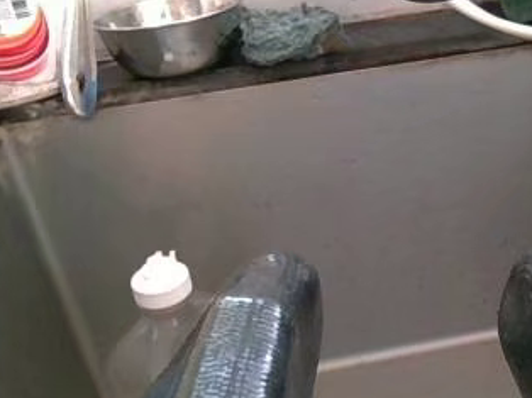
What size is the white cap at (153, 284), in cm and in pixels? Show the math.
Real span ≈ 3.0 cm
Edge pixels: (132, 295), (186, 268)
Span in pixels = √((186 − 132)² + (295 − 268)²) = 60 px
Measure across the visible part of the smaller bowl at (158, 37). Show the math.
Real span ≈ 7.4 cm
Edge pixels: (107, 45), (237, 25)
Span in pixels = √((237 − 107)² + (45 − 25)²) = 132 px
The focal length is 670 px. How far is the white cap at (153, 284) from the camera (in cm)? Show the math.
Depth = focal length × real span / span in pixels = 670 × 3.0 / 60 = 33.5 cm
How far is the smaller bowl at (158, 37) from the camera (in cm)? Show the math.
Depth = focal length × real span / span in pixels = 670 × 7.4 / 132 = 37.6 cm
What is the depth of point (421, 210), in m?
0.450
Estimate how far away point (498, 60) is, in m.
0.408
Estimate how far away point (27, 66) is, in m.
0.365
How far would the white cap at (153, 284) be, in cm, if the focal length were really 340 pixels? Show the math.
Depth = focal length × real span / span in pixels = 340 × 3.0 / 60 = 17.0 cm
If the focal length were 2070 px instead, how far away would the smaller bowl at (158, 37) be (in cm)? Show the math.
Depth = focal length × real span / span in pixels = 2070 × 7.4 / 132 = 116.0 cm
